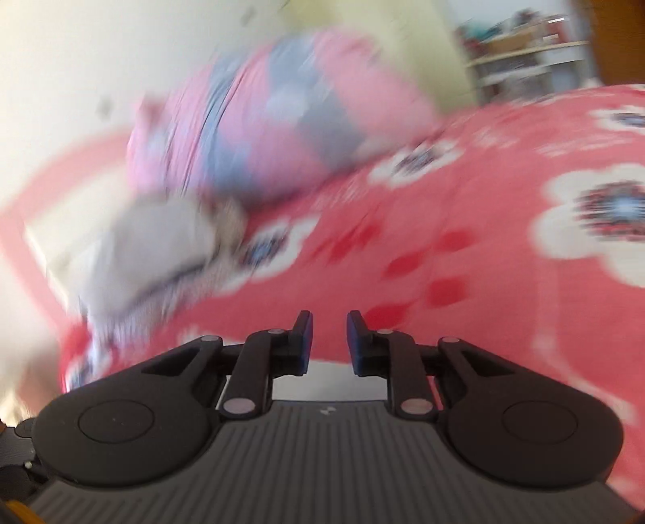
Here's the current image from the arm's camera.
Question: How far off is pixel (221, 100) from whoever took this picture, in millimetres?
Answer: About 732 millimetres

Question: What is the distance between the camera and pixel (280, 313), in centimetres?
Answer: About 38.2 centimetres

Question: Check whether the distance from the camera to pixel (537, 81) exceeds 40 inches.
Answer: Yes

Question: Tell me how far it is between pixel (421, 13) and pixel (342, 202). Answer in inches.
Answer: About 67.4 inches

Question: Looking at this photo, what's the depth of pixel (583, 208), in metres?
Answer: About 0.268 metres

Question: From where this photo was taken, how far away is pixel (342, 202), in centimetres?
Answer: About 64.0 centimetres

